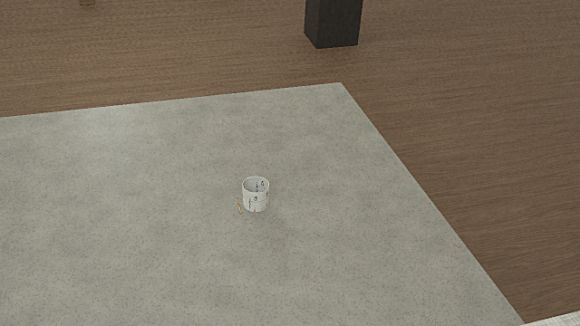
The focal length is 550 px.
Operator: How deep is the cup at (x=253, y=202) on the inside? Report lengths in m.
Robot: Around 0.046 meters.
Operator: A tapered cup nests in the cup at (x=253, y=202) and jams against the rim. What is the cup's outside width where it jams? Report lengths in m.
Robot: Around 0.055 meters.
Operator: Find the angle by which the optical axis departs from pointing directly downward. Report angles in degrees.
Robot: Around 54°.
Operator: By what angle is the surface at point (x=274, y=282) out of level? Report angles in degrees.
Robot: Around 0°.
